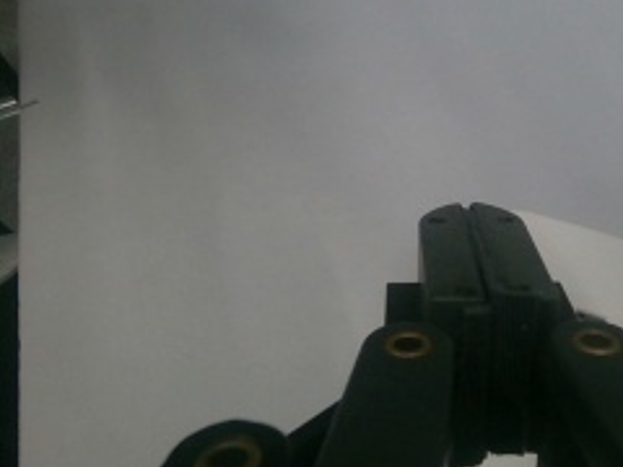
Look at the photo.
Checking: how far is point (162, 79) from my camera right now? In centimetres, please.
Approximately 25.7 centimetres
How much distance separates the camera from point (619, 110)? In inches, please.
Approximately 7.8 inches
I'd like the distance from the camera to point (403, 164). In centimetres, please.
Approximately 21.0 centimetres
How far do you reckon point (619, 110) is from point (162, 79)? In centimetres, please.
Approximately 19.1 centimetres
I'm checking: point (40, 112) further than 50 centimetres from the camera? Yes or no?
No
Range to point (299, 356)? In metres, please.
Approximately 0.186 metres
